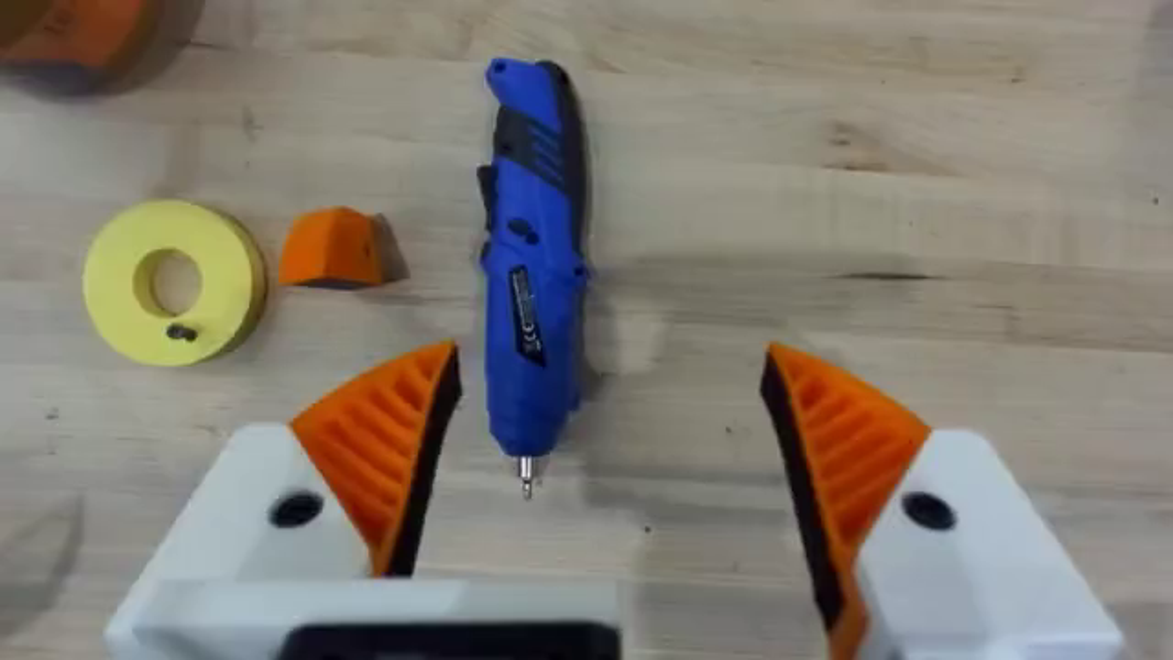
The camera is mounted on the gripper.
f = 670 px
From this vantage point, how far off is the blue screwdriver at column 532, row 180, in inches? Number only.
13.3
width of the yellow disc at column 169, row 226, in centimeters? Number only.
9.3
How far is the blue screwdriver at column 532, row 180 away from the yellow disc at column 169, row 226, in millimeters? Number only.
198
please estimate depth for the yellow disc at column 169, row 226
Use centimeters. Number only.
35.7
